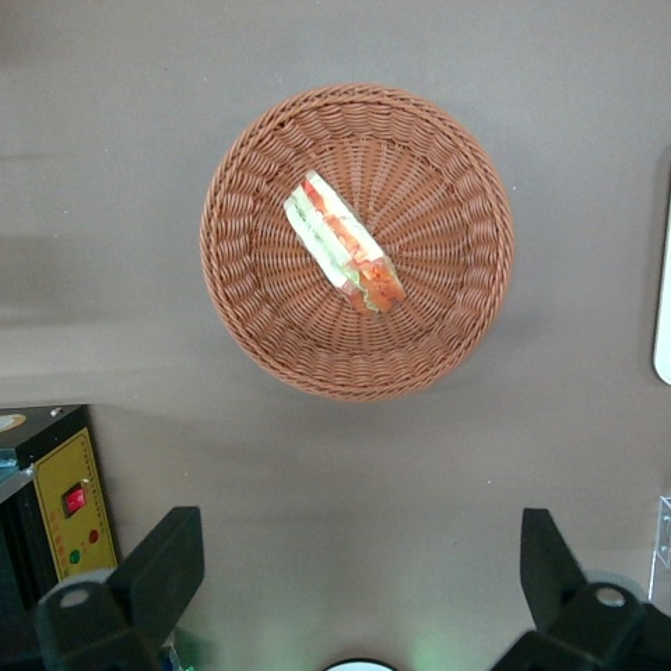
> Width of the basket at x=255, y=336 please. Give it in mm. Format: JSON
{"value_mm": 289}
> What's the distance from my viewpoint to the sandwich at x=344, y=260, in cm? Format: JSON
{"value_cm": 44.4}
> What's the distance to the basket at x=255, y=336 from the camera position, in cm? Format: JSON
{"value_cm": 53.1}
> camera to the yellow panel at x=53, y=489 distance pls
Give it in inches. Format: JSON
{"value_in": 20.8}
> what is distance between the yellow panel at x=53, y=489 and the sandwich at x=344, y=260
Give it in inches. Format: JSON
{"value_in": 14.7}
